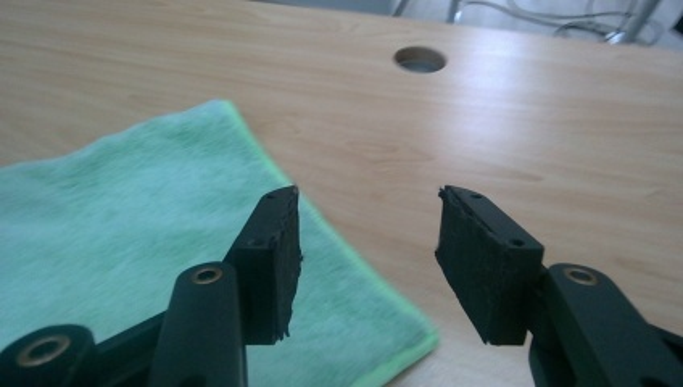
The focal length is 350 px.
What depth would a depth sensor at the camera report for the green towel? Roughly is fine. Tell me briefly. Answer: Looks like 20 cm.
